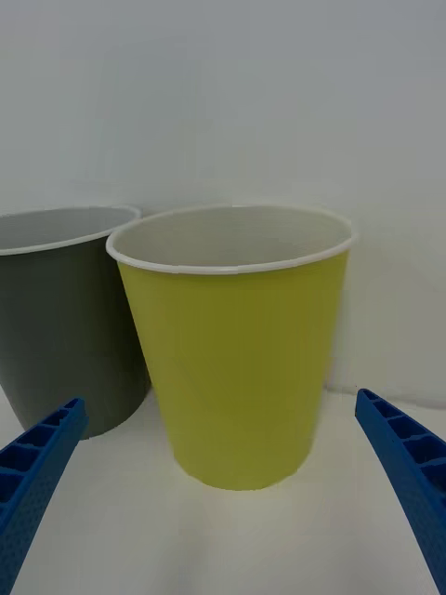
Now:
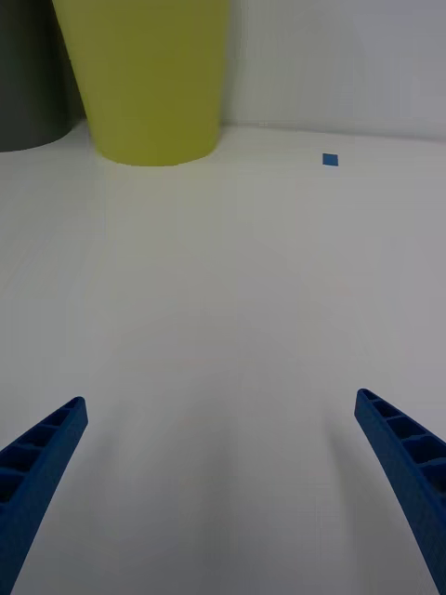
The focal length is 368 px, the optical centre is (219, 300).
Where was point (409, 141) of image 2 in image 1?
out of view
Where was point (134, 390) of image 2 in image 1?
out of view
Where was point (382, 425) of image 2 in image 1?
on the gripper
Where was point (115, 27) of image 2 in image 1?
[200, 380]
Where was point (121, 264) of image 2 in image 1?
out of view
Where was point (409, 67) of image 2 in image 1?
out of view
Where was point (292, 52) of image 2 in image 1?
[404, 329]
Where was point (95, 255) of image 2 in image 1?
out of view
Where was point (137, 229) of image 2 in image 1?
out of view
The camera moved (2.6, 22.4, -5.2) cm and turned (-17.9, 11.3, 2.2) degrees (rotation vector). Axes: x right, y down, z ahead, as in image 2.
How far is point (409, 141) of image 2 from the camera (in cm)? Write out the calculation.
Same point in image 1: out of view, so can't triangulate
Estimated depth ~ 52.3 cm
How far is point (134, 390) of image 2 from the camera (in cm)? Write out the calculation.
Same point in image 1: out of view, so can't triangulate
Estimated depth ~ 20.1 cm
